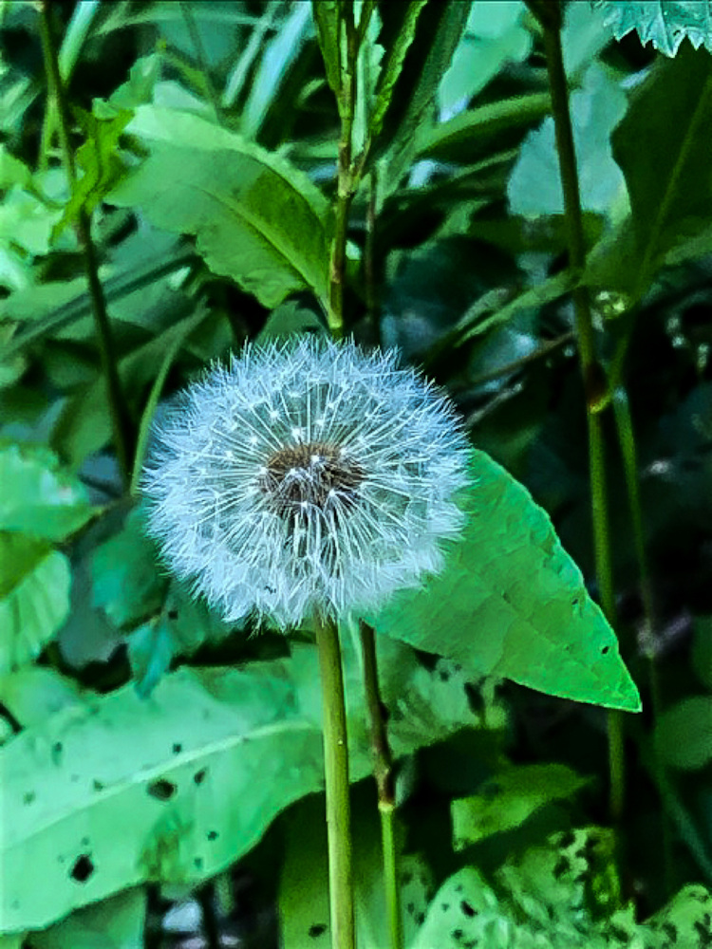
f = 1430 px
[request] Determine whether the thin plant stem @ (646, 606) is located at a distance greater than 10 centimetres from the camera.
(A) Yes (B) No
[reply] A
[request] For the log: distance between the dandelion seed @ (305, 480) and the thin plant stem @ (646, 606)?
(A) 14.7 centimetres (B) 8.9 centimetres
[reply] B
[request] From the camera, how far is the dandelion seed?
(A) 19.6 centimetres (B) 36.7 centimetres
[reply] A
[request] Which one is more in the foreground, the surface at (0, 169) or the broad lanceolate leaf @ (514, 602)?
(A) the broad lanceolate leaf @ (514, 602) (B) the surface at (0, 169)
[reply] A
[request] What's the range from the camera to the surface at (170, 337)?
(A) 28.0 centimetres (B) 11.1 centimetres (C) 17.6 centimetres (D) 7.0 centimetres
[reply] A
